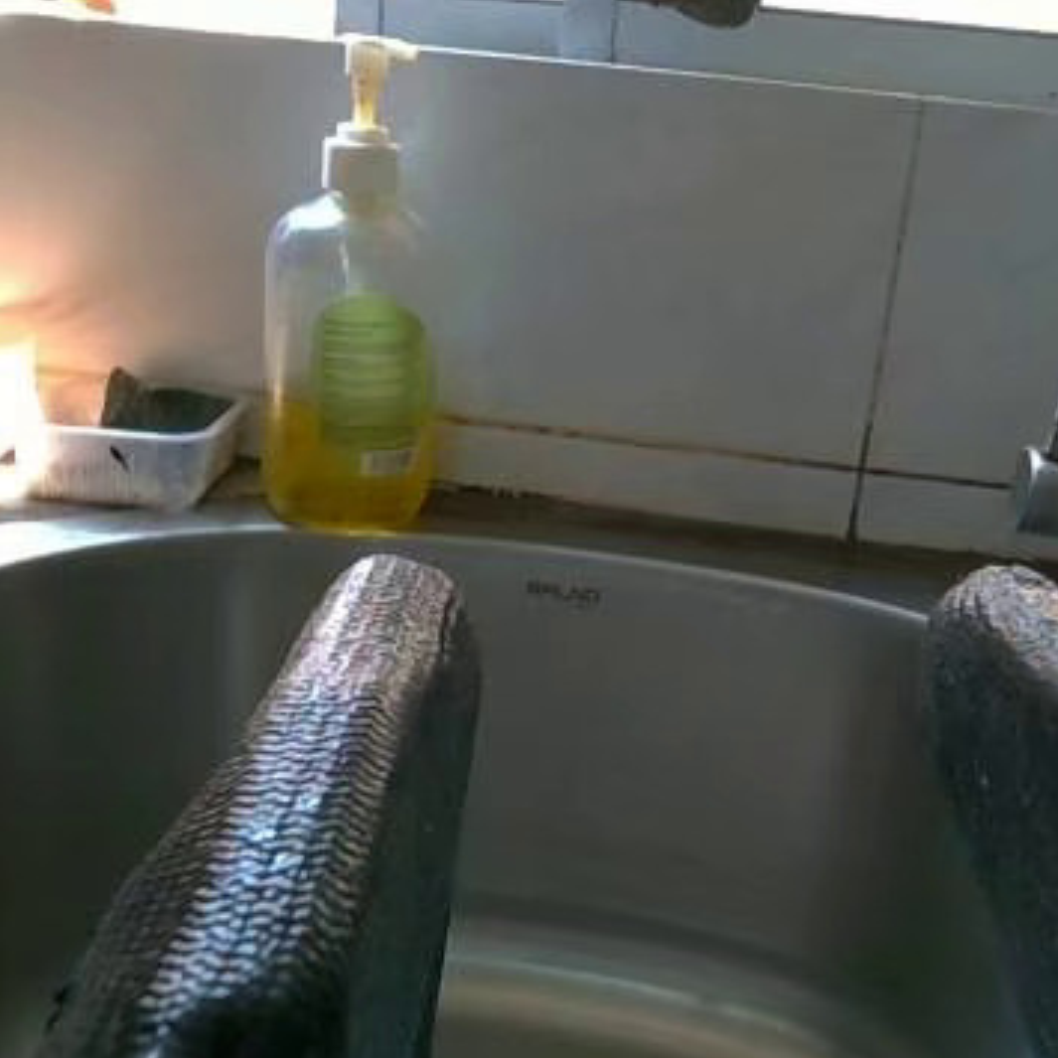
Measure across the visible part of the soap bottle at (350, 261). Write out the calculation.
Actual size ≈ 18.5 cm
Edge pixels: (350, 37), (350, 526)
Apparent size = 526 - 37 = 489 px
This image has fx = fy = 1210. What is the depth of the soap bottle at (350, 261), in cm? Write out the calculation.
Depth = focal length · actual size / apparent size = 1210 · 18.5 / 489 = 45.8 cm
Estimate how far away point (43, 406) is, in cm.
51.4
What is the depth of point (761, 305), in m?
0.505
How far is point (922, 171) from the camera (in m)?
0.485
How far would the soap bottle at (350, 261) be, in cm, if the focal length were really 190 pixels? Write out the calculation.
Depth = focal length · actual size / apparent size = 190 · 18.5 / 489 = 7.2 cm
